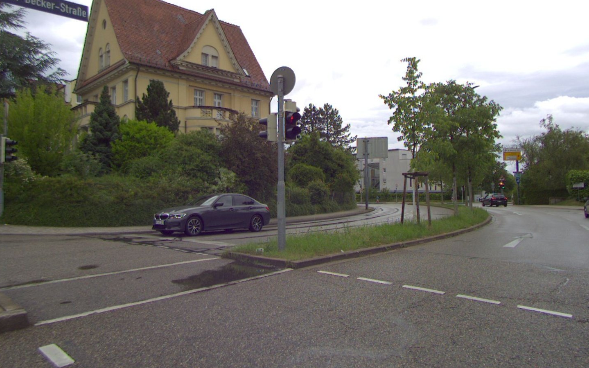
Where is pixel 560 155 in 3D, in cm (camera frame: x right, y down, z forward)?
(3022, -313, 4825)

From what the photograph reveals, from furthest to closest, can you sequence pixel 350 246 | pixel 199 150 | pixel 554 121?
1. pixel 554 121
2. pixel 199 150
3. pixel 350 246

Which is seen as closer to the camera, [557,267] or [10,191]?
[557,267]

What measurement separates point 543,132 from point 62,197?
51.1m

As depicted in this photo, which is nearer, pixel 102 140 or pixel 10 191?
pixel 10 191

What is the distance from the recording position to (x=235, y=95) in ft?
115

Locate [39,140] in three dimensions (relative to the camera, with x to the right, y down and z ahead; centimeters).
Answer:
(-1212, -200, 1830)

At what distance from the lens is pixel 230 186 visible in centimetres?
2120

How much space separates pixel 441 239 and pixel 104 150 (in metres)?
19.1

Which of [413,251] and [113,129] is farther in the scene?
[113,129]

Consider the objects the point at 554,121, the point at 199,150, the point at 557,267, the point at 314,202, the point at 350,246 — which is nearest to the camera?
the point at 557,267

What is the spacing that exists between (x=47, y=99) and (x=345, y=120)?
53.7 metres

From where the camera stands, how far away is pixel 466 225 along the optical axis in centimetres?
1518

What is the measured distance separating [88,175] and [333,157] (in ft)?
90.6

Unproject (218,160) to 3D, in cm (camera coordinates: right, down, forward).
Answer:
(-427, -128, 2232)

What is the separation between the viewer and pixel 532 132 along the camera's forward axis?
49.8m

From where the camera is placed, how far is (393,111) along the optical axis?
1329 cm

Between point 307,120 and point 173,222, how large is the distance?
58.8 meters

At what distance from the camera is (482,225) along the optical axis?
15.5m

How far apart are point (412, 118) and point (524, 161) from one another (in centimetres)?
4454

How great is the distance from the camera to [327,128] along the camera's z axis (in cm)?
6677

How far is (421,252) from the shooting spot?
330 inches

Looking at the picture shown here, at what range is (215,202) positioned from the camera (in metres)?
13.8
